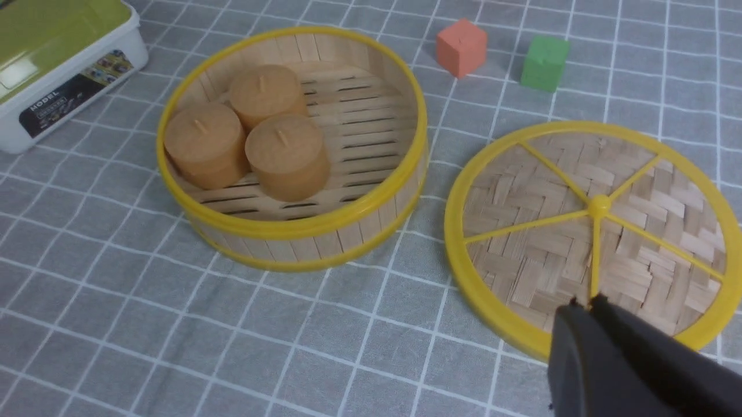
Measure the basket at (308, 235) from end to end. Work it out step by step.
Actual span ≈ 21.3 cm
Endpoints: (161, 172), (426, 128)
Span in the image = sqrt((426 - 161)^2 + (172 - 128)^2) = 269 px
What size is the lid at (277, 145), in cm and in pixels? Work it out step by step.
Actual span ≈ 6.2 cm
Endpoints: (248, 159), (318, 128)
Span in the image = sqrt((318 - 248)^2 + (159 - 128)^2) = 77 px
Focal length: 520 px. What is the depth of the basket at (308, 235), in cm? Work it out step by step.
Distance = focal length * actual span / span in the image = 520 * 21.3 / 269 = 41.2 cm
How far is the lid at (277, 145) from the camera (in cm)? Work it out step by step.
Distance = focal length * actual span / span in the image = 520 * 6.2 / 77 = 41.9 cm
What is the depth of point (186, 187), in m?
0.441
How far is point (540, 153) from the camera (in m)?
0.449
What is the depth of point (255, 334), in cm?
41.1
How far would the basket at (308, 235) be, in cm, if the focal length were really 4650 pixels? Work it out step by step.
Distance = focal length * actual span / span in the image = 4650 * 21.3 / 269 = 368.2 cm
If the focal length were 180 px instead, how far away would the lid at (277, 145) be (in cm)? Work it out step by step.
Distance = focal length * actual span / span in the image = 180 * 6.2 / 77 = 14.5 cm
